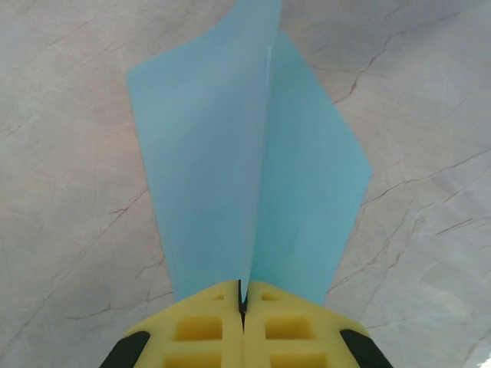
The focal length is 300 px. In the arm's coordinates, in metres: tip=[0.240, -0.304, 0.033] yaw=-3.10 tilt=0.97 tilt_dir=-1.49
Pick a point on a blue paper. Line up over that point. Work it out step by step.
Blue paper: at (234, 187)
Going straight down, the gripper lands at: (246, 307)
Error right in the picture ≈ -0.005 m
Error up in the picture ≈ 0.048 m
Picture right, in the arm's axes = (cos(yaw), sin(yaw)) = (cos(-3.10), sin(-3.10)) = (-0.999, -0.042)
Picture up, in the arm's axes = (-sin(yaw), cos(yaw)) = (0.042, -0.999)
Move = error right · picture right + error up · picture up = -0.005 · (-0.999, -0.042) + 0.048 · (0.042, -0.999) = (0.007, -0.048) m
New position = tip + move = (0.240, -0.304) + (0.007, -0.048) = (0.247, -0.352) m
Distance to move = √(0.007² + (-0.048)²) = 0.049 m
Lined up already (within 0.02 m)? 0.049 ≥ 0.02, so no
